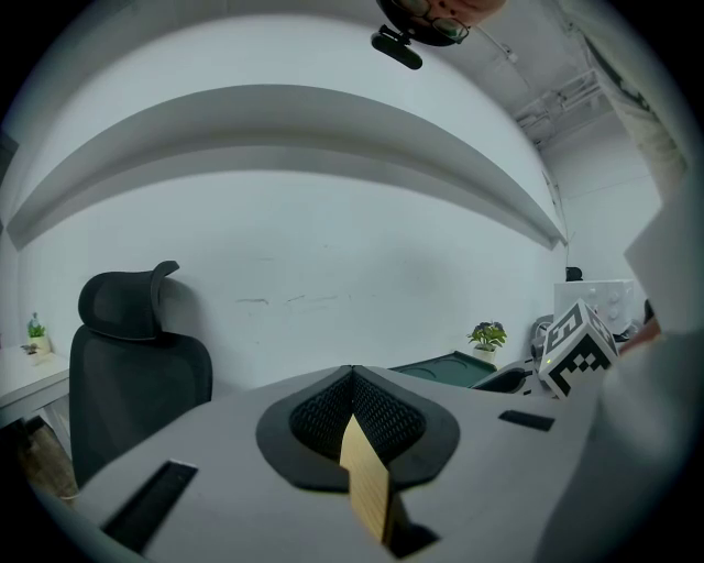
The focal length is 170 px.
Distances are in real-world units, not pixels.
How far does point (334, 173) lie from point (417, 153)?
33.1 centimetres

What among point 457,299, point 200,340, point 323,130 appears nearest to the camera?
point 200,340

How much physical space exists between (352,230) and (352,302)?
0.194 meters

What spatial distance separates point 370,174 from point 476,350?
647mm

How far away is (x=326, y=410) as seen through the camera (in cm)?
7.5

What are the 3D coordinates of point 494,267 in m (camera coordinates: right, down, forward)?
(0.670, -0.072, 0.642)

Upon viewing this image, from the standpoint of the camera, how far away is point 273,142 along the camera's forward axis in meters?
0.374

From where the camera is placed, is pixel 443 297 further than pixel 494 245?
No

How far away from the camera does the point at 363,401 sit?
0.087 m

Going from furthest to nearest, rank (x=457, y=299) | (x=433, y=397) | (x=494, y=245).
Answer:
(x=494, y=245) > (x=457, y=299) > (x=433, y=397)

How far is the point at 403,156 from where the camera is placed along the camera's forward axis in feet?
1.648

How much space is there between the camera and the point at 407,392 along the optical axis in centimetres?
7.1

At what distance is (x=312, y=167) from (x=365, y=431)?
0.544 metres

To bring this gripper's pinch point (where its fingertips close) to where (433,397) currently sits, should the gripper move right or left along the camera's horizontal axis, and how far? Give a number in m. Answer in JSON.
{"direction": "right", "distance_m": 0.031}

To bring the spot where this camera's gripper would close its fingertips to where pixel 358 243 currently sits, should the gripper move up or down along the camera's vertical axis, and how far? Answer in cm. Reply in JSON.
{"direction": "up", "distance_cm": 15.9}

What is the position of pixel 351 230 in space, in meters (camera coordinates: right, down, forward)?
(-0.002, -0.142, 0.434)

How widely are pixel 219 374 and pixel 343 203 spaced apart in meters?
0.552

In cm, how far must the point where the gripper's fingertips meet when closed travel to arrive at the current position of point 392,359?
40.0

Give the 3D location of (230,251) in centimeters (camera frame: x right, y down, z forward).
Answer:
(-29.0, -7.6, 34.1)

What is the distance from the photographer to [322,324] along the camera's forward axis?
401 millimetres

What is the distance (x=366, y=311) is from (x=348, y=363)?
0.485 ft

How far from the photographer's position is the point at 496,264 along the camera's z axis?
651mm

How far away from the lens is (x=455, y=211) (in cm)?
57.1

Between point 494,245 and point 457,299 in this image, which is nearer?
point 457,299

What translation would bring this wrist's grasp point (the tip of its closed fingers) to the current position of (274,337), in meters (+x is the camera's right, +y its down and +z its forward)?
(-0.193, 0.076, 0.255)

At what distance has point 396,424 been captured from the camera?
64 mm

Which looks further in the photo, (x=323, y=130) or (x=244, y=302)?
(x=323, y=130)
